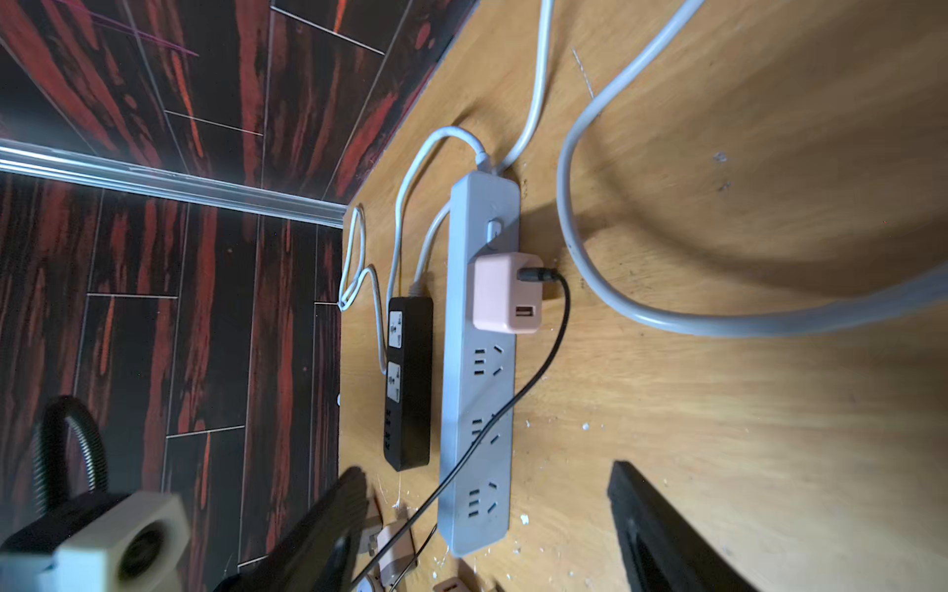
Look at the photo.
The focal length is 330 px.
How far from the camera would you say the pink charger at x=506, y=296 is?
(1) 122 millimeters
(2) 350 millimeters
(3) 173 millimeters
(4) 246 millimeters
(3)
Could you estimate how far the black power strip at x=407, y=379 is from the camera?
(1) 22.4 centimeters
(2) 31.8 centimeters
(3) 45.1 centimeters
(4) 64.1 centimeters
(2)
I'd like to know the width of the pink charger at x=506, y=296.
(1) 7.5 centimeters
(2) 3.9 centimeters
(2)
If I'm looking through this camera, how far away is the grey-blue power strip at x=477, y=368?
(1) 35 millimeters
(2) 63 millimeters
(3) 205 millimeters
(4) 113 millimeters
(3)
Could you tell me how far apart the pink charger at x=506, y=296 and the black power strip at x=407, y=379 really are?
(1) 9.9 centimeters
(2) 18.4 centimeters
(2)
